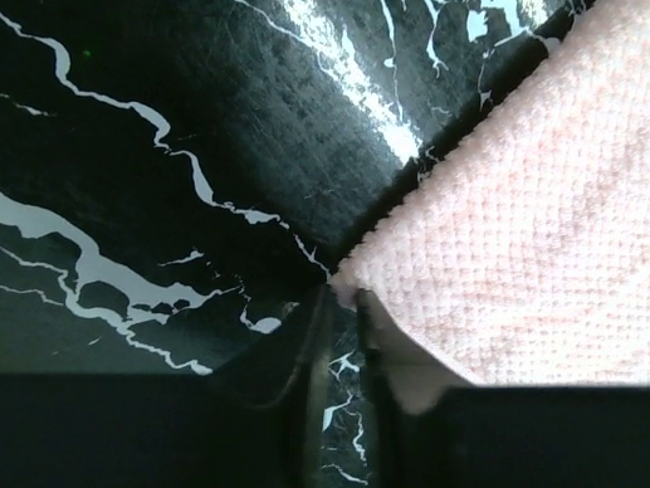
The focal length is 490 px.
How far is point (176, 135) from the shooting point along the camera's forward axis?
120 mm

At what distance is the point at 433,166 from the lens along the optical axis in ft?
0.47

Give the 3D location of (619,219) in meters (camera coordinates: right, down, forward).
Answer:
(0.100, -0.008, 0.162)

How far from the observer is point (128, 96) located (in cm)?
11.3

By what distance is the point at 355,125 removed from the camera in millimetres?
131

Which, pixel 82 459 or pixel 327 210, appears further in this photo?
pixel 327 210

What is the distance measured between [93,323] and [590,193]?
15.5 centimetres

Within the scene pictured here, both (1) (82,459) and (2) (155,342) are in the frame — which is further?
(2) (155,342)

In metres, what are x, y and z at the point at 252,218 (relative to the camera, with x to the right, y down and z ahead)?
(-0.020, -0.007, 0.135)

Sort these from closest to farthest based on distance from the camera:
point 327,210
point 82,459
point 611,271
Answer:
point 82,459 → point 327,210 → point 611,271

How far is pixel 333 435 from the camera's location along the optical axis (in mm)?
184

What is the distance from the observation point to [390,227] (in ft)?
0.48

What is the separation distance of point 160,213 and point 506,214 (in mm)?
101

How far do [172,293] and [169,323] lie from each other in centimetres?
1.0

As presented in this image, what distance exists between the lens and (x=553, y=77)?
13.5 centimetres

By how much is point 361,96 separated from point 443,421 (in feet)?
0.33

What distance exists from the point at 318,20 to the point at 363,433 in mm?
146

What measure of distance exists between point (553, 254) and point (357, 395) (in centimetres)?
8.5

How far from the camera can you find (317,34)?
118 mm

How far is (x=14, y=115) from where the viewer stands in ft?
0.36

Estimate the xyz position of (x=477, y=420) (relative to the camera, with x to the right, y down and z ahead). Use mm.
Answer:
(12, 14, 38)

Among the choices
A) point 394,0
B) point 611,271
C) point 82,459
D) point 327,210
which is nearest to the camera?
point 82,459

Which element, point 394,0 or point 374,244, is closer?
point 394,0
